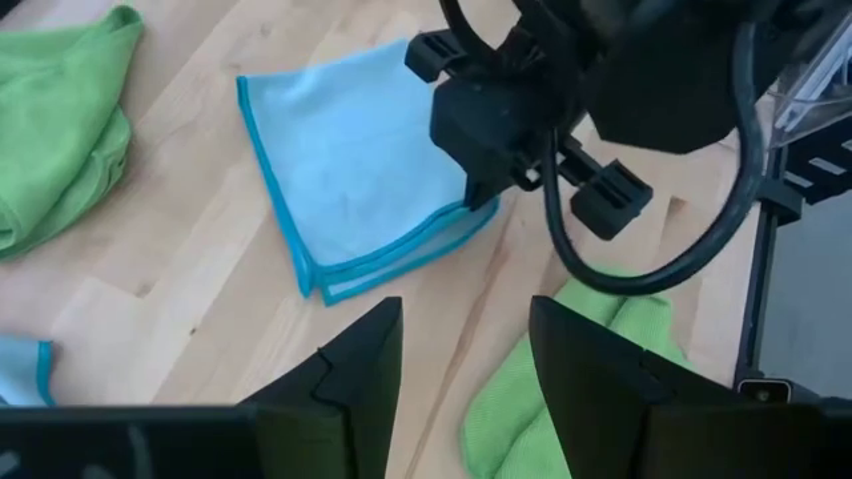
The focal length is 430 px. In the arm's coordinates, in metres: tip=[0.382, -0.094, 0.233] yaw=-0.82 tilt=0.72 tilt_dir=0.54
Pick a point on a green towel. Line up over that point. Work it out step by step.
Green towel: at (513, 413)
Going straight down, the gripper lands at: (389, 374)
Error right in the picture ≈ 0.090 m
Error up in the picture ≈ -0.029 m
Picture right, in the arm's axes = (cos(yaw), sin(yaw)) = (cos(-0.82), sin(-0.82)) = (0.682, -0.731)
Picture up, in the arm's axes = (-sin(yaw), cos(yaw)) = (0.731, 0.682)
Move = error right × picture right + error up × picture up = 0.090 × (0.682, -0.731) + (-0.029) × (0.731, 0.682) = (0.040, -0.086) m
New position = tip + move = (0.382, -0.094) + (0.040, -0.086) = (0.422, -0.180) m
Length of the move = √(0.040² + (-0.086)²) = 0.095 m
Already lined up (within 0.02 m)? 0.095 ≥ 0.02, so no
